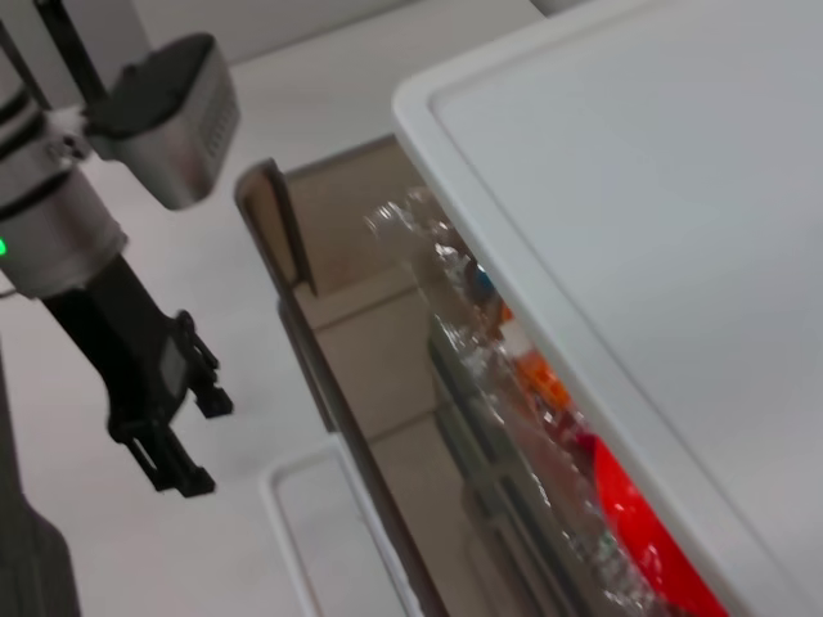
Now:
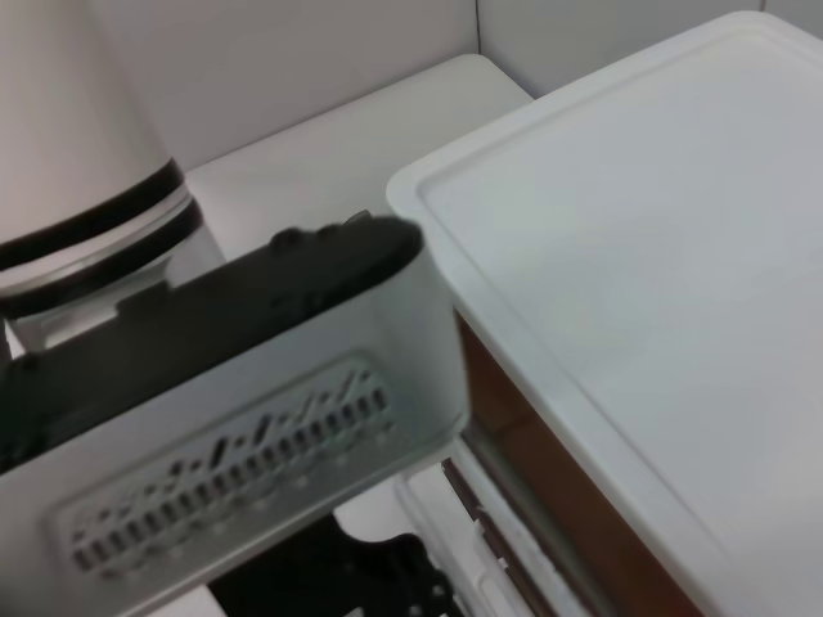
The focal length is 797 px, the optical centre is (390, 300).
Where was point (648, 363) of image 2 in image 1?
[680, 318]
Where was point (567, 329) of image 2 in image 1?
[589, 274]
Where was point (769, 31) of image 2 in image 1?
out of view
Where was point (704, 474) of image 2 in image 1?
[735, 450]
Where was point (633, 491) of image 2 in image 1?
[652, 463]
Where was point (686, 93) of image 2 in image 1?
[744, 18]
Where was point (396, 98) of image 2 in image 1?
[415, 22]
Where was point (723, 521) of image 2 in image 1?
[754, 505]
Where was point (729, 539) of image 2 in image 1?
[760, 527]
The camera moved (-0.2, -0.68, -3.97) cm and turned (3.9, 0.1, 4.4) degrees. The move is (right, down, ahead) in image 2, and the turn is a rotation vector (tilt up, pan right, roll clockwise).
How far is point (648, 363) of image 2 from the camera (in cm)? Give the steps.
In image 1: (680, 318)
Lens distortion: small
Without the rotation = (680, 318) rotated by (-3.9, -0.1, -4.4) degrees = (682, 350)
Shift in x = 682 - 648 = 34 px
Pixels from centre = 682 - 390 = 292 px
Depth = (focal length · move right - pixels from centre · move ahead) / shift = (797 · (-0.2) - 292 · (-3.97)) / 34 = (-159.4 - (-1159.24)) / 34 = 999.84 / 34 = 29.4 cm
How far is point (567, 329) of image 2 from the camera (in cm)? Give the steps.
In image 1: (589, 274)
Lens distortion: small
Without the rotation = (589, 274) rotated by (-3.9, -0.1, -4.4) degrees = (587, 313)
Shift in x = 587 - 567 = 20 px
Pixels from centre = 587 - 390 = 197 px
Depth = (focal length · move right - pixels from centre · move ahead) / shift = (797 · (-0.2) - 197 · (-3.97)) / 20 = (-159.4 - (-782.09)) / 20 = 622.69 / 20 = 31.1 cm
